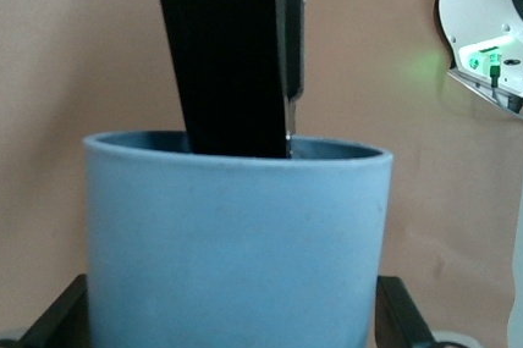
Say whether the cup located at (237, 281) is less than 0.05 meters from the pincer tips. No
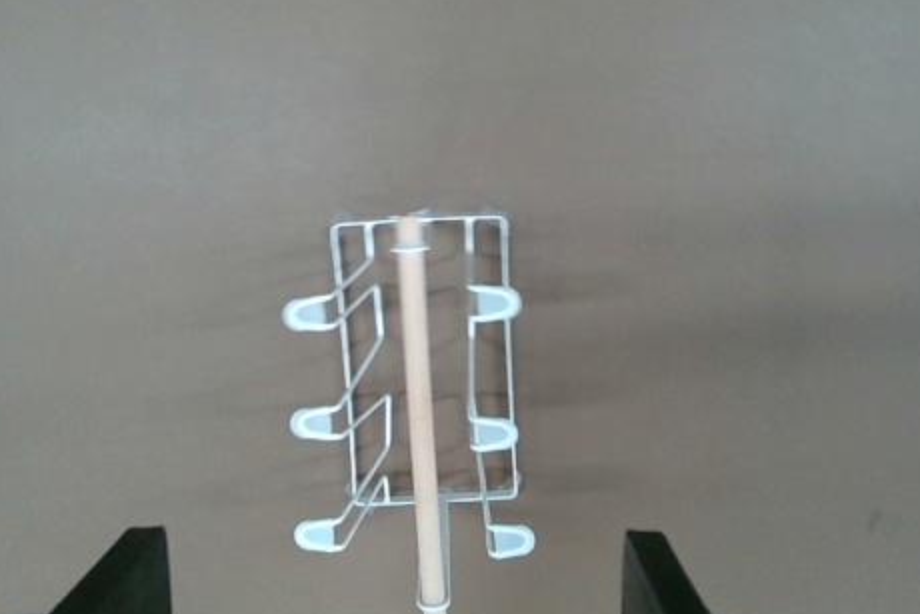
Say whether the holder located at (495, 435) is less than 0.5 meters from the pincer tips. Yes
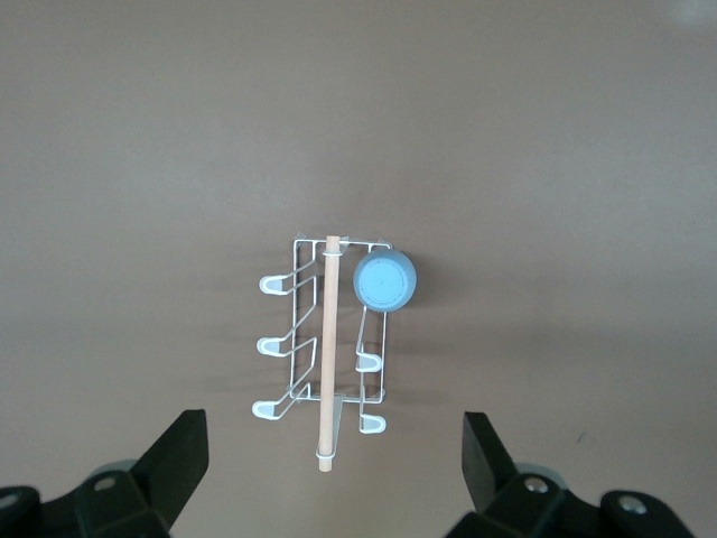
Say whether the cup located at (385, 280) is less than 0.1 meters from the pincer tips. No
